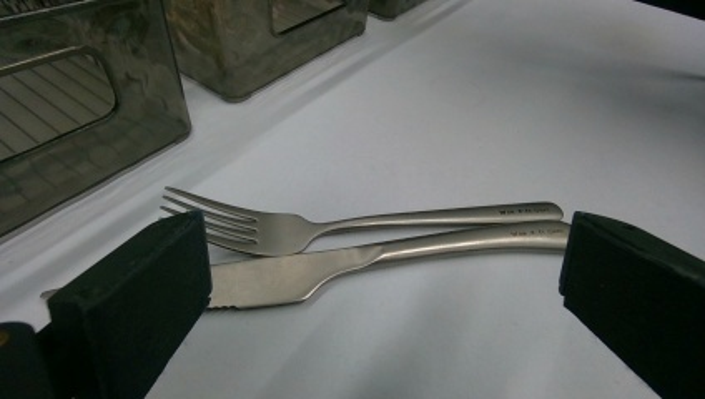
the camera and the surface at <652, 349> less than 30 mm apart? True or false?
false
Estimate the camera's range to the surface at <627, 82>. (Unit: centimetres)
The surface at <627, 82> sits about 30.4 cm away.
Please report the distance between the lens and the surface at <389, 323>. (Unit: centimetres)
I'd estimate 14.6 cm.
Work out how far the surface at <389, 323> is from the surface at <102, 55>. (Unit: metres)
Estimated: 0.158 m.
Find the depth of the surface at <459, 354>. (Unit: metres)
The camera is 0.141 m from the surface at <459, 354>.
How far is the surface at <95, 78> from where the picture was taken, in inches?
Approximately 8.8 in.
